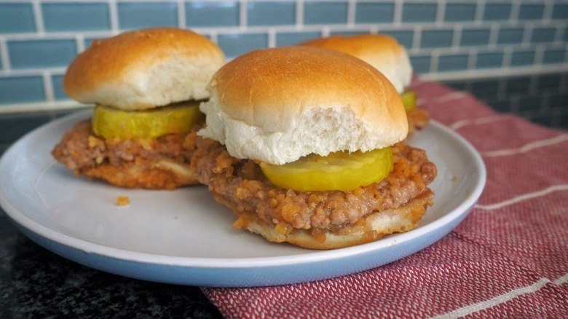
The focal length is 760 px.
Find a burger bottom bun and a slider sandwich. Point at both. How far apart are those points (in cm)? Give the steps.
Burger bottom bun: at (341, 234), depth ≈ 25.5 cm
Slider sandwich: at (312, 149), depth ≈ 26.0 cm
Offset across the image ≈ 3.0 cm
Depth offset = 26.0 - 25.5 = 0.5 cm
Straight-line distance = √(offset across the image² + depth offset²) = √(3.0² + 0.5²) = 3.0 cm
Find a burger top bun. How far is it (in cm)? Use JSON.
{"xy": [301, 105], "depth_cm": 25.2}
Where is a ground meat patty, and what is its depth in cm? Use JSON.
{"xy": [309, 205], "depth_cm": 25.5}
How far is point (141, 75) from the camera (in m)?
0.310
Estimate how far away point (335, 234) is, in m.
0.255
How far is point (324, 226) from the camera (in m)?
0.252
